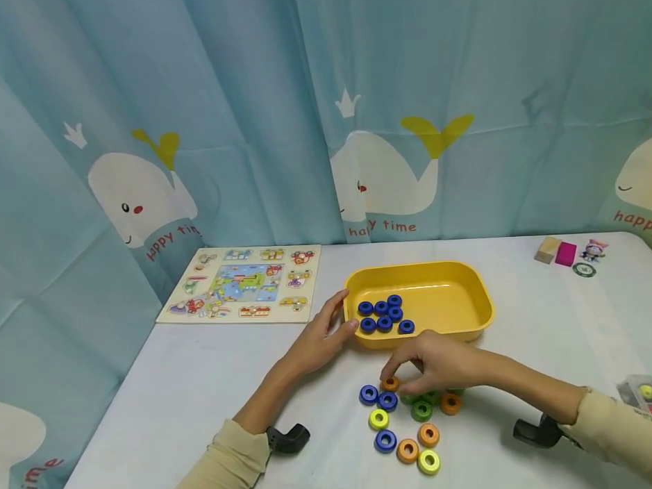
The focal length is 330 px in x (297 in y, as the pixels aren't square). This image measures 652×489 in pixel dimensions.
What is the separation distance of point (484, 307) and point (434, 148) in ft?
1.060

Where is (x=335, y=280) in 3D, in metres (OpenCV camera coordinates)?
(0.020, 0.081, 0.674)

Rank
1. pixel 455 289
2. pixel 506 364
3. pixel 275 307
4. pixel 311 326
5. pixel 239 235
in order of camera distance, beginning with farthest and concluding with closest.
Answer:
1. pixel 239 235
2. pixel 275 307
3. pixel 455 289
4. pixel 311 326
5. pixel 506 364

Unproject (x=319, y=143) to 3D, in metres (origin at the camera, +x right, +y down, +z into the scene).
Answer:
(-0.011, -0.207, 0.609)

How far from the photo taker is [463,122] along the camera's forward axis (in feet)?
1.747

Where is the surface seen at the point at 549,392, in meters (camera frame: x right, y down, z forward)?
(0.249, 0.183, 0.347)

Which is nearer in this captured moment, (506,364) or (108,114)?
(506,364)

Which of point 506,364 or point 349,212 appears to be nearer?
point 506,364

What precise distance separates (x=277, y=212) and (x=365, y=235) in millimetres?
204

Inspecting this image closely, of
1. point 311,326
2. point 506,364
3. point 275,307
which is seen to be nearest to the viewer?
point 506,364

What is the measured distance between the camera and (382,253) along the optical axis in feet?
2.387

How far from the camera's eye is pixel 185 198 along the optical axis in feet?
2.408

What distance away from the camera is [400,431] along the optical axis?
17.88 inches

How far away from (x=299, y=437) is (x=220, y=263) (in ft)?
1.486

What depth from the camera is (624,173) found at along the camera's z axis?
1.975 feet

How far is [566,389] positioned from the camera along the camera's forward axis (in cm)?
34.7

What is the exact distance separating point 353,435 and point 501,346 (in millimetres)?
272

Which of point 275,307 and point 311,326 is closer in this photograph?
point 311,326

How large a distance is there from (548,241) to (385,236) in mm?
340

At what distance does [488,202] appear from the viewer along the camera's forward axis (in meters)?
0.661

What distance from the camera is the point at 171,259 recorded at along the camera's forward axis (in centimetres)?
84.3

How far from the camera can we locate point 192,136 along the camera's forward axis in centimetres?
61.3

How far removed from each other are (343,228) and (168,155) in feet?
1.226
